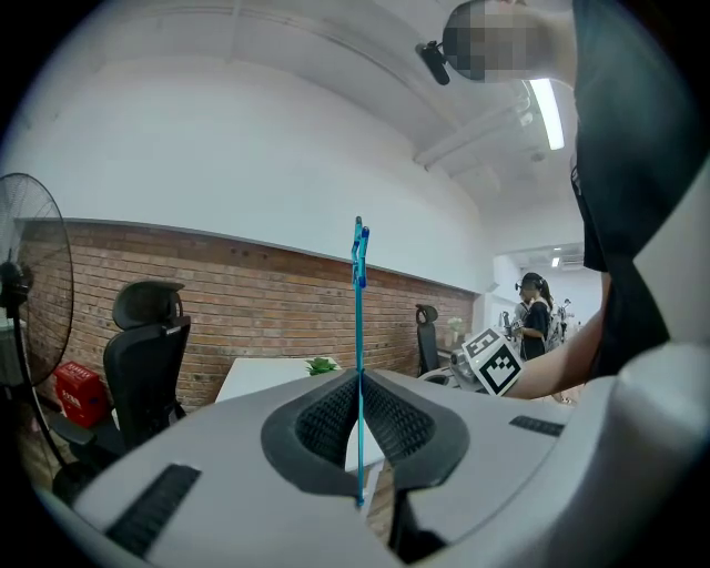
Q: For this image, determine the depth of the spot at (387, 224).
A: 1.36 metres.
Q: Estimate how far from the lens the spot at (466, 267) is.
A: 2.13 metres.
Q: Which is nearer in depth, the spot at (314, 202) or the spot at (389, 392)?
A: The spot at (389, 392).
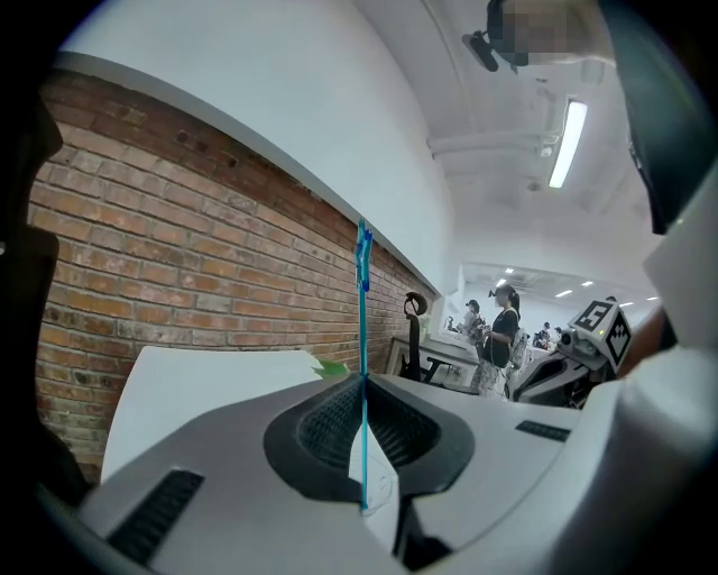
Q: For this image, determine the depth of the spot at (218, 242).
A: 0.45 metres.
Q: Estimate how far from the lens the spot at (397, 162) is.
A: 1.01 metres.
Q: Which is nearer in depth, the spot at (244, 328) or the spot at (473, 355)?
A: The spot at (244, 328).
